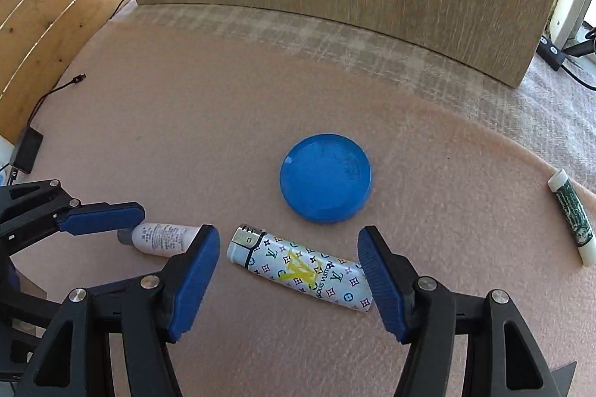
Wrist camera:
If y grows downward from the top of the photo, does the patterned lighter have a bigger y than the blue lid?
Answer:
yes
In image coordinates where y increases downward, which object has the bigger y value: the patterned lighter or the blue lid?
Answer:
the patterned lighter
